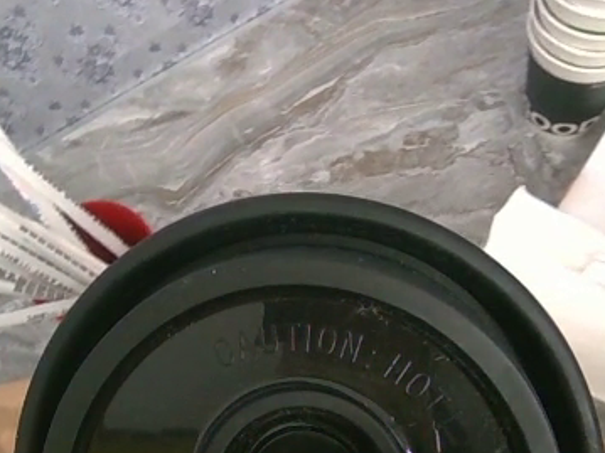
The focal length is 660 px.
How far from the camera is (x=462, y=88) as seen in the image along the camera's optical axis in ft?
2.062

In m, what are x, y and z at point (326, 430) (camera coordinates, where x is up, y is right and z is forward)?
(-0.026, 0.003, 0.083)

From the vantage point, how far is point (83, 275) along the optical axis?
49.3cm

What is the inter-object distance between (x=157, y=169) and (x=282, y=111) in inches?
5.16

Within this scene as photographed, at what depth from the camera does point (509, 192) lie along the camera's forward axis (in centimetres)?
57.4

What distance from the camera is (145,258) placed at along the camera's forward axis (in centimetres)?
9.4

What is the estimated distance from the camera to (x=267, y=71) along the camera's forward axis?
0.671 metres

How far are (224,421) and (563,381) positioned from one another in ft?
0.158

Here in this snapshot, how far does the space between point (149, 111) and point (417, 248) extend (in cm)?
61.1

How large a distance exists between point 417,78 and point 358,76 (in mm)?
56

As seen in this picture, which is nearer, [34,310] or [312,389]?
[312,389]

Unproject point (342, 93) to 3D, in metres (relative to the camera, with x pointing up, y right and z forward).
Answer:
(0.125, 0.038, 0.646)

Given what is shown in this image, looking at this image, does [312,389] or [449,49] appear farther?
[449,49]

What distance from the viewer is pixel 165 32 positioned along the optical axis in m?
0.679

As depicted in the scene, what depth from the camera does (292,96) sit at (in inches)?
25.67

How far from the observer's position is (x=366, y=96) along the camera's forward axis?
639 mm

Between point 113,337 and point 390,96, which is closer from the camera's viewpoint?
point 113,337

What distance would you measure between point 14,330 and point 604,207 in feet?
1.658

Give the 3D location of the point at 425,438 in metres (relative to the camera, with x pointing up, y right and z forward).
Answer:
(-0.027, 0.016, 0.083)

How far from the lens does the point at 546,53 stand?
0.498m

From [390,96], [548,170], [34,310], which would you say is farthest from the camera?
[390,96]

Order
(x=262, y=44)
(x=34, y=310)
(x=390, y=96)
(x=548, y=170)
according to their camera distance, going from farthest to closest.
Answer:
(x=262, y=44), (x=390, y=96), (x=548, y=170), (x=34, y=310)
